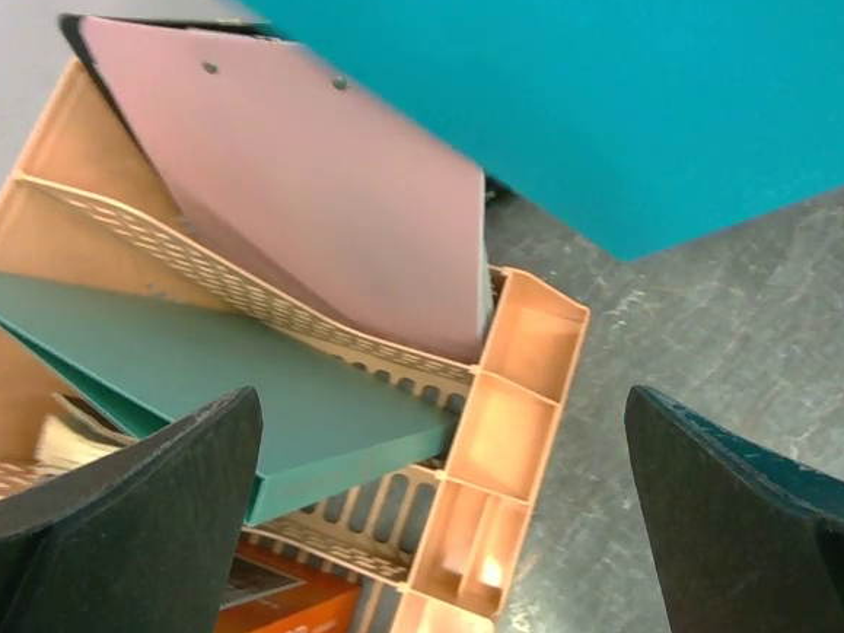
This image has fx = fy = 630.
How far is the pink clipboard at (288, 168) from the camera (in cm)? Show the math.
True size ≈ 28.9 cm
Edges: (82, 31), (490, 303)
Size in pixels = √((490 − 82)² + (303 − 31)²) = 490 px
Depth = focal length × true size / size in pixels = 630 × 28.9 / 490 = 37.2 cm
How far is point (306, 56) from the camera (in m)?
0.31
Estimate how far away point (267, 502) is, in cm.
25.0
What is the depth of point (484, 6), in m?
0.24
